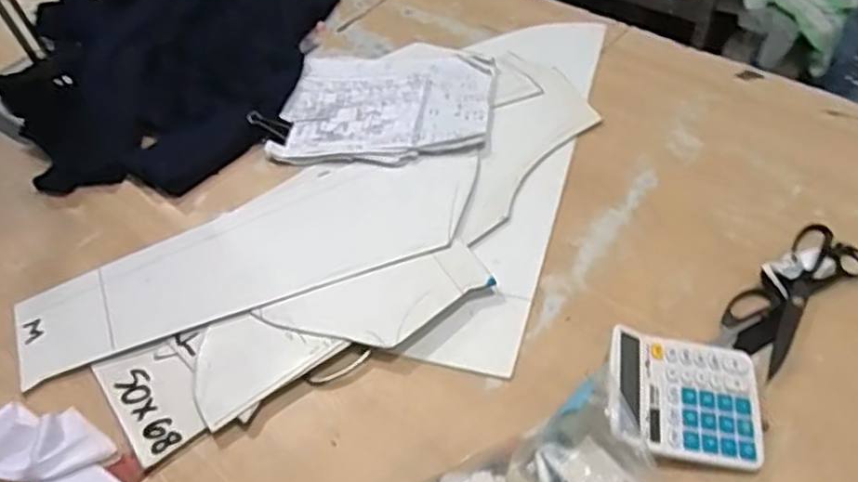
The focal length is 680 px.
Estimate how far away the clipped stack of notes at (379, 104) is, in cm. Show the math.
Endpoints: (280, 114), (490, 109)
Real size: about 29.4 cm
Apparent size = sqrt((490 - 280)^2 + (114 - 109)^2) = 210 px
Distance = focal length * real size / apparent size = 680 * 29.4 / 210 = 95.2 cm
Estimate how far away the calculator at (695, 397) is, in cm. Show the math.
Endpoints: (607, 404), (760, 404)
Real size: about 14.2 cm
Apparent size = 760 - 607 = 153 px
Distance = focal length * real size / apparent size = 680 * 14.2 / 153 = 63.1 cm
